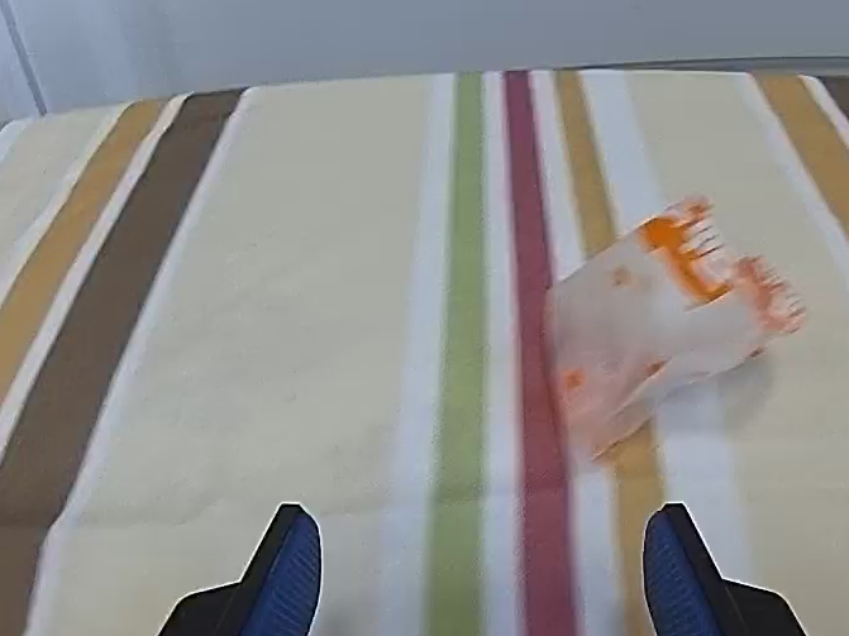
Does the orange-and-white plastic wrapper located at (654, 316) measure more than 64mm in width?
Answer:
No.
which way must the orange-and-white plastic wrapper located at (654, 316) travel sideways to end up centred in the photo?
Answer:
Left.
